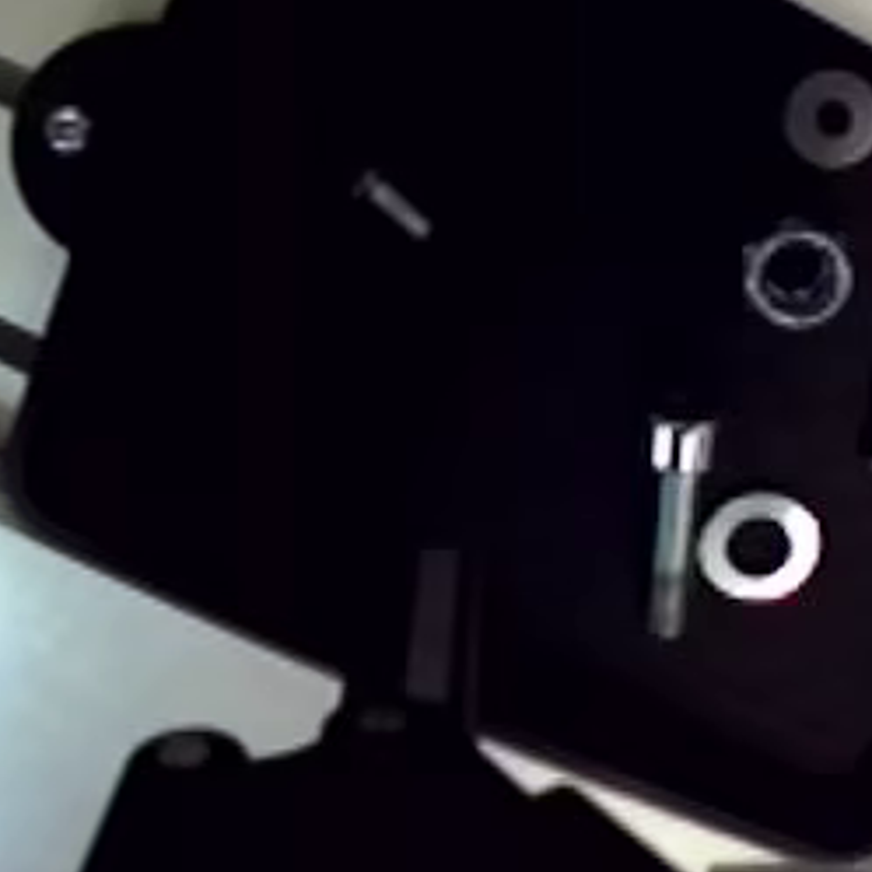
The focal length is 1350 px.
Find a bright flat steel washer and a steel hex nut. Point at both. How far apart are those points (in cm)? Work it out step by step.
Bright flat steel washer: at (758, 548), depth ≈ 25.9 cm
Steel hex nut: at (796, 278), depth ≈ 23.6 cm
Difference in the image plane ≈ 5.0 cm
Depth difference = 25.9 - 23.6 = 2.3 cm
Distance = sqrt(difference in the image plane^2 + depth difference^2) = sqrt(5.0^2 + 2.3^2) = 5.5 cm
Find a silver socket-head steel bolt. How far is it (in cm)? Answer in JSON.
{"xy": [677, 509], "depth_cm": 25.0}
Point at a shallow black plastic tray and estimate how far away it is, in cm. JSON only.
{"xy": [278, 436], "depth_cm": 25.4}
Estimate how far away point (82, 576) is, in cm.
26.4
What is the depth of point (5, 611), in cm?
26.9
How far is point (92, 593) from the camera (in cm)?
26.6
